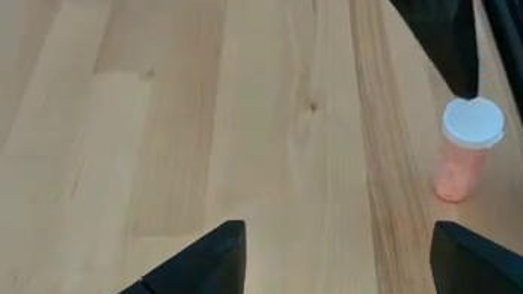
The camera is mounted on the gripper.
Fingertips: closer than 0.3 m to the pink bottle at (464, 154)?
Yes.
